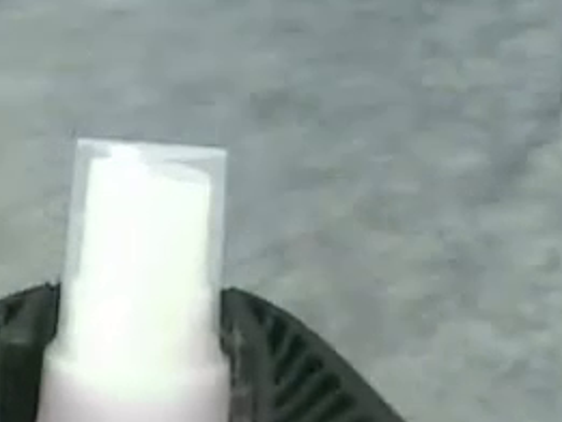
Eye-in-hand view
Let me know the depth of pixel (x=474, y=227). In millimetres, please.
261

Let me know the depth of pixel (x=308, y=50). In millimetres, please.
249

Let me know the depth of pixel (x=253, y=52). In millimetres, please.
246

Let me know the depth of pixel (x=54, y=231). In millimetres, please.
240

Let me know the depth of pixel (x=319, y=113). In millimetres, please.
250

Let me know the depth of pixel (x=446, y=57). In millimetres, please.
256

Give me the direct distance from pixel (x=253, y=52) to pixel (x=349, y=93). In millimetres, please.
27

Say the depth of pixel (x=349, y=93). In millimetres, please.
252

